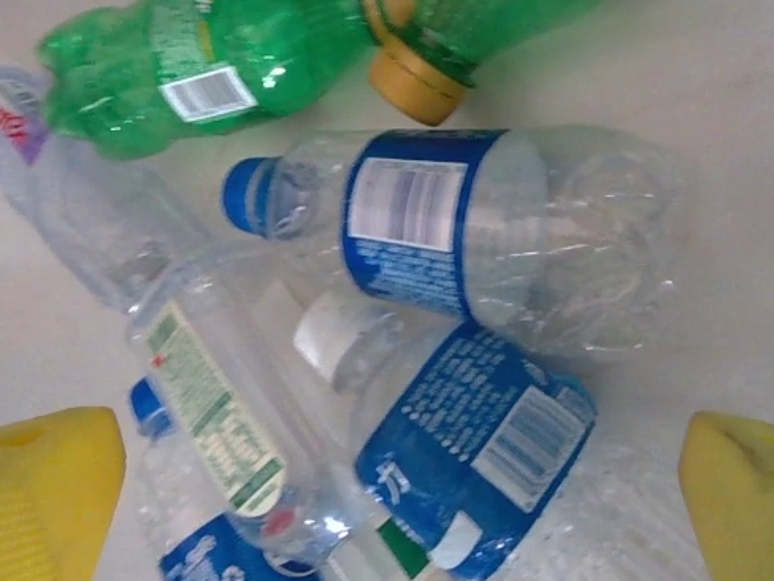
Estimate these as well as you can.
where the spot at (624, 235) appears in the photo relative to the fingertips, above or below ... above
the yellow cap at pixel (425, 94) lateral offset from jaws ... right 0.7cm
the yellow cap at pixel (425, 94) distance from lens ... 18.5cm
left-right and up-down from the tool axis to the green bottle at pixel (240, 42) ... left 5.3cm and up 3.2cm
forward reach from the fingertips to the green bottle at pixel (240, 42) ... 14.0cm
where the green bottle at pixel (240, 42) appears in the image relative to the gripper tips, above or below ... above
